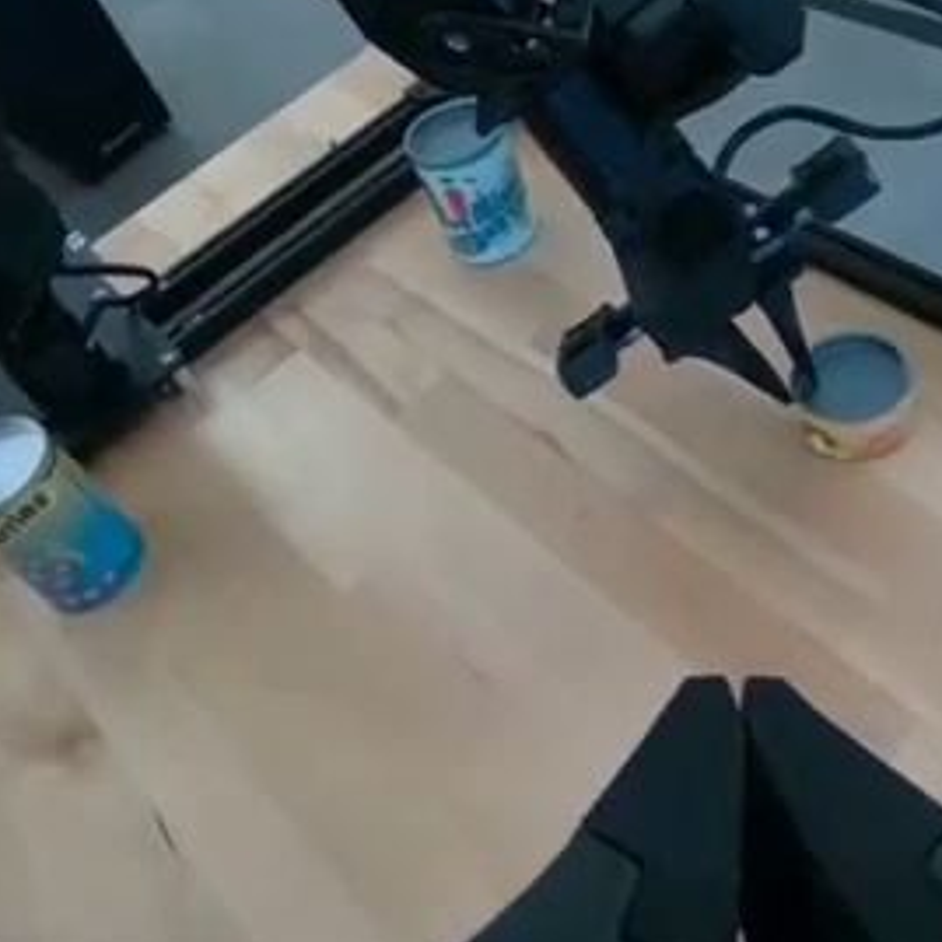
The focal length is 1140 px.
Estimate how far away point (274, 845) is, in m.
0.552
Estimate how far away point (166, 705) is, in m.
0.613
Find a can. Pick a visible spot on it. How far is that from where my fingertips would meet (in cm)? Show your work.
Where the fingertips would meet: pixel (750, 717), depth ≈ 10.9 cm
Can: pixel (19, 495), depth ≈ 59.6 cm
Ahead = object depth − fingertip depth = 59.6 − 10.9 = 48.7 cm
Right of the fingertips ≈ -33.8 cm
Down from the fingertips ≈ -3.3 cm
Total distance = √(ahead² + right² + down²) = √(48.7² + (-33.8)² + (-3.3)²) = 59.4 cm
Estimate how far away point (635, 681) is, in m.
0.560
